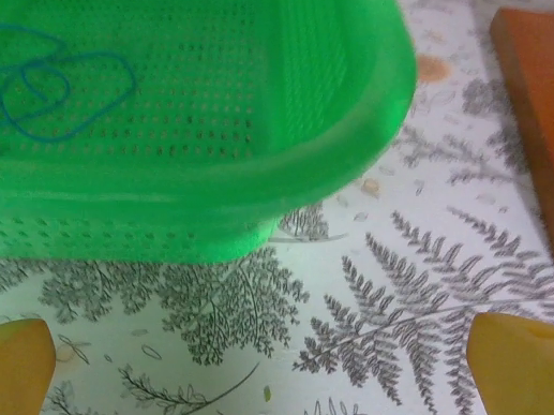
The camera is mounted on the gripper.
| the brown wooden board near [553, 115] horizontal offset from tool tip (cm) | 17 right |
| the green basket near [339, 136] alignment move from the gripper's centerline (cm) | 2 right and 4 up |
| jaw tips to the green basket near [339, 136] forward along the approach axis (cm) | 3 |
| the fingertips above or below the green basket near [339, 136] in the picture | below |
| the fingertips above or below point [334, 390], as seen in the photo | above |
